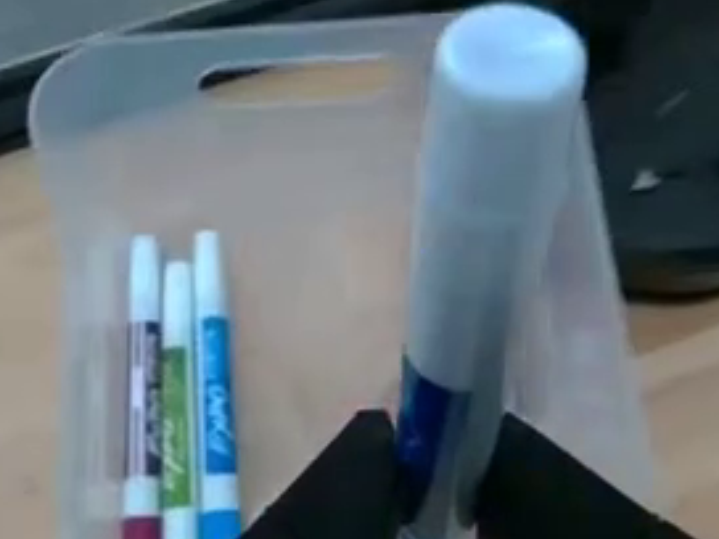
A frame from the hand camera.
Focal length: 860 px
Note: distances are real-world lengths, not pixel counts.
1. Let me check the distance from the point at column 146, row 535 to the point at column 424, row 476. Reply in plain English.
About 17.0 cm.
2. Estimate how far from the lens the point at column 196, row 249 is. Reply in plain English.
It's 27.5 cm away.
3. In this picture, how far from the camera is the point at column 146, row 535? Reply in plain English.
Somewhere near 23.6 cm.
4. I need to know: is the point at column 22, row 17 over 60 cm from the camera?
yes
5. Estimate the camera's range to the point at column 424, row 476. Reply in plain English.
Maybe 8.8 cm.
6. Please tell me the depth of the point at column 611, row 46 as seen from the camera. Reply in plain English.
The depth is 28.3 cm.
7. Camera-to-point at column 664, row 175 range? Reply in plain English.
I'd estimate 26.9 cm.
